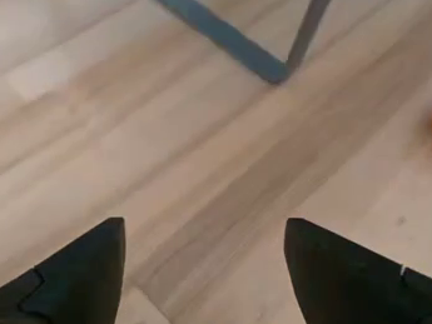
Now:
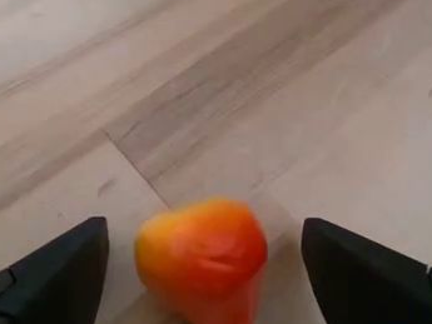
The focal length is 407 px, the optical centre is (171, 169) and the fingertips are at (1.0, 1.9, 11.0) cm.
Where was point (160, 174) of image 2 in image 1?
[180, 314]
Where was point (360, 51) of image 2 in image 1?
[336, 189]
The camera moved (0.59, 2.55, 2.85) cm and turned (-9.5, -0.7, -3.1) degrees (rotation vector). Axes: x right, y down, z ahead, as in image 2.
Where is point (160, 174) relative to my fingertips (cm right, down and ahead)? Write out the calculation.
Same point in image 1: (180, 314)
Lens distortion: small
Corrected for the turn = (180, 314) rotated by (9.5, 0.7, 3.1) degrees = (179, 242)
Parallax in y = 242 − 174 = 68 px
Pixels from centre = 242 − 169 = 73 px
Depth = (focal length × move down − pixels from centre × move ahead) ÷ parallax = (407 × 2.55 − 73 × 2.85) ÷ 68 = (1037.85 − 208.05) ÷ 68 = 829.8 ÷ 68 = 12.2 cm
Right of the camera = (x − centre x) × depth ÷ focal length = (160 − 171) × 12.2 ÷ 407 = -0.3 cm
Down from the camera = (y − centre y) × depth ÷ focal length = (174 − 169) × 12.2 ÷ 407 = 0.1 cm
From the fingertips = (right, down, depth) − fingertips = (-0.3, 0.1, 12.2) − (1.0, 1.9, 11.0) = (-1.3, -1.8, 1.2) cm
Would closing now pinch that exact spot? no
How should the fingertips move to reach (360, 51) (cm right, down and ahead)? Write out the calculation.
Same point in image 1: (336, 189)
Lens distortion: small
Corrected for the turn = (336, 189) rotated by (9.5, 0.7, 3.1) degrees = (343, 130)
Parallax in y = 130 − 51 = 79 px
Pixels from centre = 130 − 169 = -39 px
Depth = (focal length × move down − pixels from centre × move ahead) ÷ parallax = (407 × 2.55 − (-39) × 2.85) ÷ 79 = (1037.85 − (-111.15)) ÷ 79 = 1149 ÷ 79 = 14.5 cm
Right of the camera = (x − centre x) × depth ÷ focal length = (360 − 171) × 14.5 ÷ 407 = 6.7 cm
Down from the camera = (y − centre y) × depth ÷ focal length = (51 − 169) × 14.5 ÷ 407 = -4.2 cm
From the fingertips = (right, down, depth) − fingertips = (6.7, -4.2, 14.5) − (1.0, 1.9, 11.0) = (5.7, -6.1, 3.5) cm
Would closing now pinch that exact spot? no
